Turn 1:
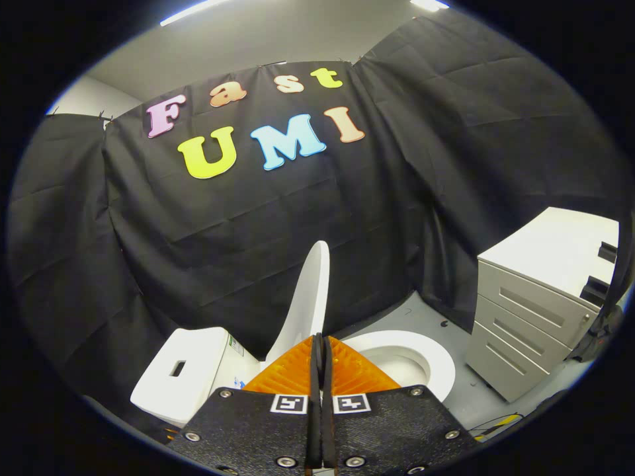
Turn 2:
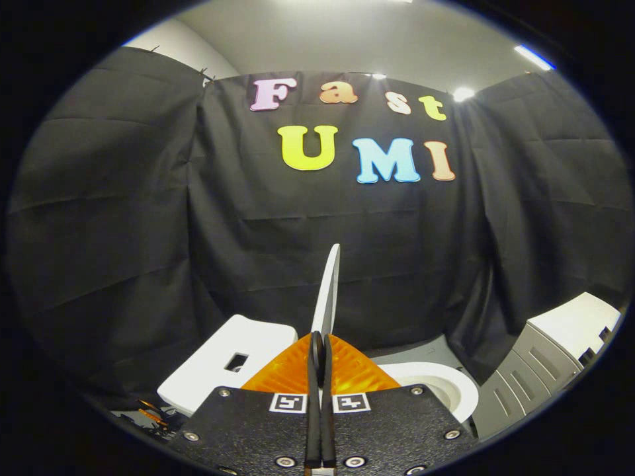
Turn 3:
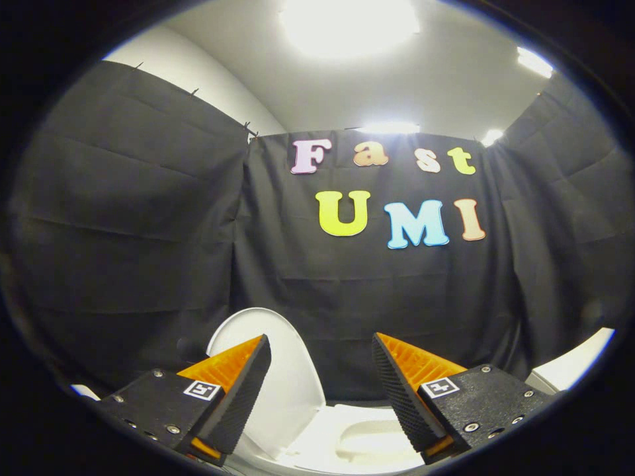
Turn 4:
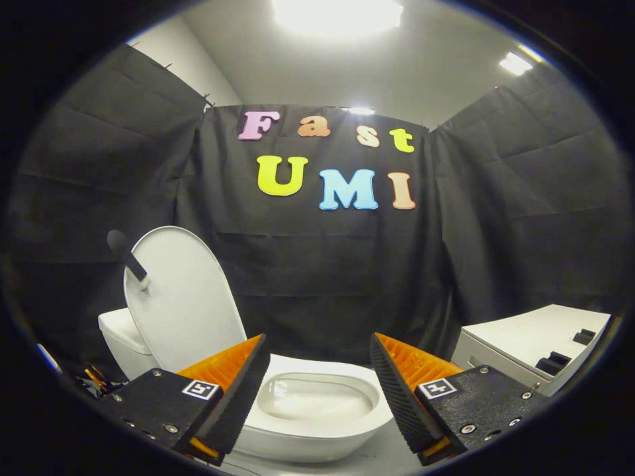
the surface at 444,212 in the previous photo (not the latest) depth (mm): 1206
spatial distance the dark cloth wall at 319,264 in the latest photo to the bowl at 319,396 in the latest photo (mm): 865
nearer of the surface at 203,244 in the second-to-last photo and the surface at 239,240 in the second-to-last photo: surface at 203,244 in the second-to-last photo
